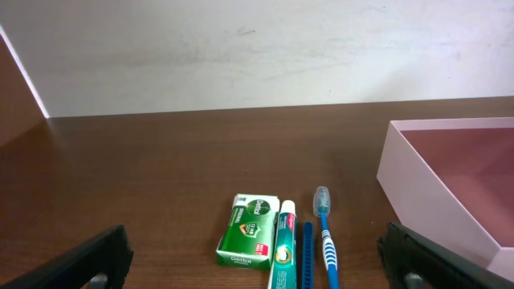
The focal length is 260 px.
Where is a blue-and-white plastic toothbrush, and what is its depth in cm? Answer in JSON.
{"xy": [322, 197], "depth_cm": 32.5}
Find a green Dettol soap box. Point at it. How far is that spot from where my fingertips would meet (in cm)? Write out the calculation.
Where the fingertips would meet: pixel (254, 237), depth ≈ 9.5 cm
Green Dettol soap box: pixel (246, 242), depth ≈ 26.7 cm
Ahead = object depth - fingertip depth = 26.7 - 9.5 = 17.2 cm
Right of the fingertips ≈ -1.0 cm
Down from the fingertips ≈ 6.5 cm
Straight-line distance = sqrt(ahead^2 + right^2 + down^2) = sqrt(17.2^2 + (-1.0)^2 + 6.5^2) = 18.4 cm
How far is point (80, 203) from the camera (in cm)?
37.5
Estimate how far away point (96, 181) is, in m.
0.42
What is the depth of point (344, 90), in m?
0.61
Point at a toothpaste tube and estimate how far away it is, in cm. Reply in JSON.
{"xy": [283, 276], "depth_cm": 24.7}
